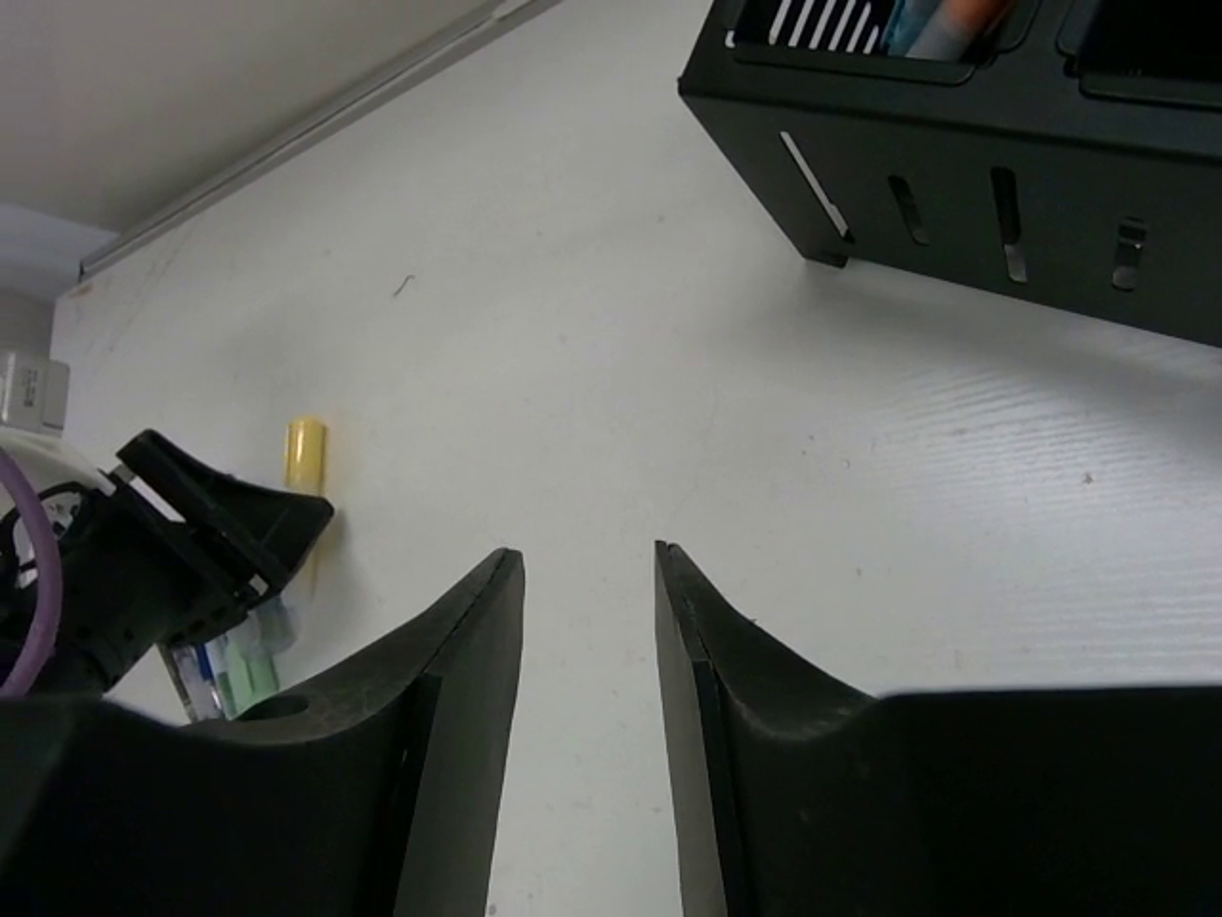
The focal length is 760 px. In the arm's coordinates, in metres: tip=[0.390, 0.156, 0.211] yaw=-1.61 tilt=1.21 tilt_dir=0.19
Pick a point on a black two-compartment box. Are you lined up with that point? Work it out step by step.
Black two-compartment box: at (1041, 167)
Going straight down, the gripper lands at: (845, 613)
Gap right in the picture ≈ 0.089 m
Gap up in the picture ≈ 0.095 m
Picture right, in the arm's axes = (cos(yaw), sin(yaw)) = (cos(-1.61), sin(-1.61)) = (-0.039, -0.999)
Picture up, in the arm's axes = (-sin(yaw), cos(yaw)) = (0.999, -0.039)
Move = gap right × picture right + gap up × picture up = 0.089 × (-0.039, -0.999) + 0.095 × (0.999, -0.039) = (0.091, -0.093) m
Target = tip + move = (0.390, 0.156) + (0.091, -0.093) = (0.481, 0.063) m
Distance to move = √(0.091² + (-0.093)²) = 0.130 m
Lined up (within 0.02 m)? 0.130 ≥ 0.02, so no
